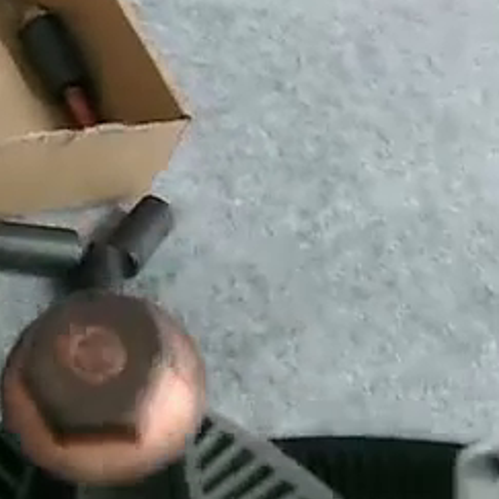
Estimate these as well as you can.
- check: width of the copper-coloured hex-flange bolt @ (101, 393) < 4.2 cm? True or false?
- true
